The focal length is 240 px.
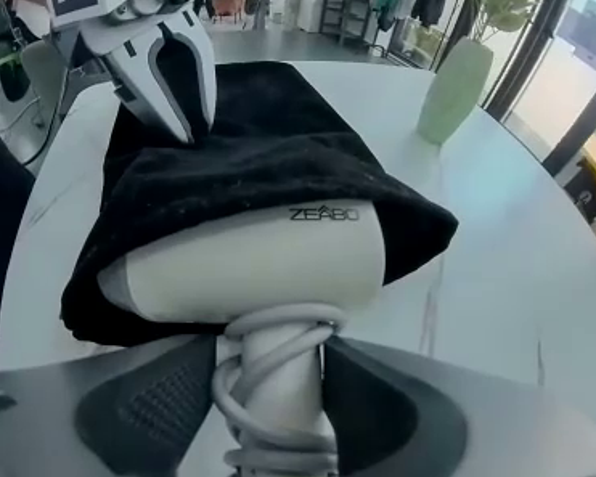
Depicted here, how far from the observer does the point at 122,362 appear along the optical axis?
5.8cm

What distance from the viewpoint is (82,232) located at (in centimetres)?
14.3

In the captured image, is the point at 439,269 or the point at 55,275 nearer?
the point at 55,275

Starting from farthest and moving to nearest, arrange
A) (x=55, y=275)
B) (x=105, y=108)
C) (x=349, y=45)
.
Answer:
1. (x=349, y=45)
2. (x=105, y=108)
3. (x=55, y=275)

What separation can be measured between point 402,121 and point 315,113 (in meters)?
0.127

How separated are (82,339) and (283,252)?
0.435ft

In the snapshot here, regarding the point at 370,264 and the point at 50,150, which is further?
the point at 50,150

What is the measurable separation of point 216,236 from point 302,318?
45mm

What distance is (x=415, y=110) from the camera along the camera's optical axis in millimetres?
321

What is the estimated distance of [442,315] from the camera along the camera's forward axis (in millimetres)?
159

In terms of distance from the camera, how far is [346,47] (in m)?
2.781

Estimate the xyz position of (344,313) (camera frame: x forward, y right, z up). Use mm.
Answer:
(99, 19, -31)

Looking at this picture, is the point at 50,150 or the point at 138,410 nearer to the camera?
the point at 138,410

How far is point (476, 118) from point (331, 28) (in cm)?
396.3

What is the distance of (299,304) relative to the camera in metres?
0.093

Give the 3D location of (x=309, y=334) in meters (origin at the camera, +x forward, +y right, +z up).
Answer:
(0.092, 0.005, -0.037)

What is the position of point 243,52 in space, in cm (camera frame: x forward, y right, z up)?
(228.3, -59.0, 213.7)

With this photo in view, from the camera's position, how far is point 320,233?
0.091m

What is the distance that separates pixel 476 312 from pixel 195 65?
0.309 metres

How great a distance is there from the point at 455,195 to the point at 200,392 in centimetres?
26.9

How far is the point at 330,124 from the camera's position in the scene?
245 mm

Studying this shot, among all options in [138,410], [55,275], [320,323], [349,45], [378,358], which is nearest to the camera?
[138,410]

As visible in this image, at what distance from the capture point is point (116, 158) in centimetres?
17.4
